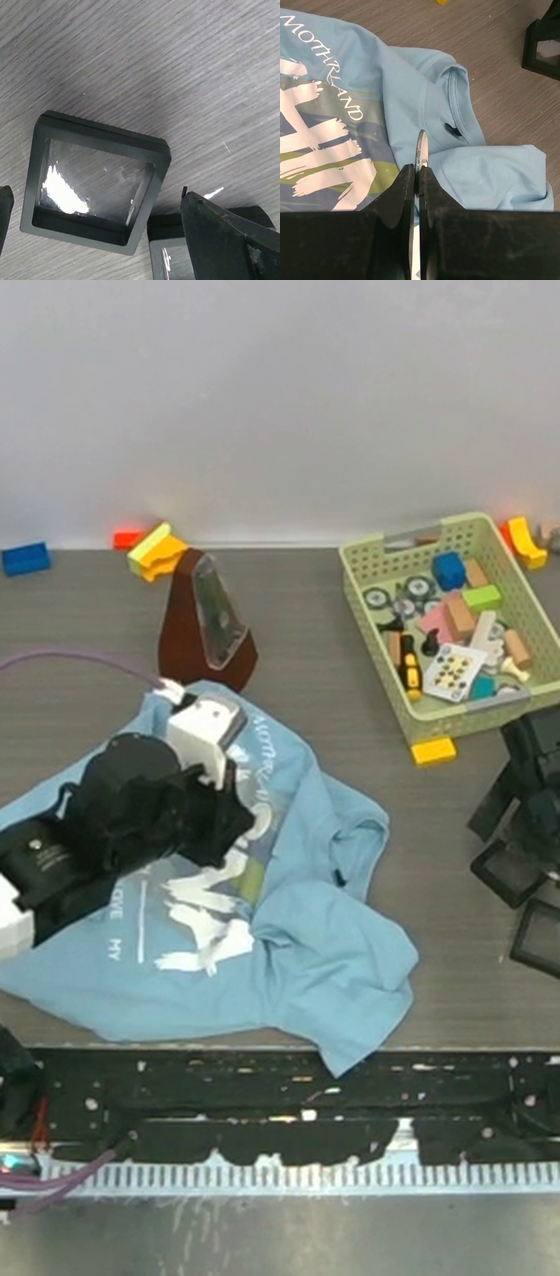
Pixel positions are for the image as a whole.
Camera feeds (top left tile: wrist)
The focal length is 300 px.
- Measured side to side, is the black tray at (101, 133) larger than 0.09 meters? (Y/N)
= N
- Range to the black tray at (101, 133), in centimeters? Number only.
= 14.8
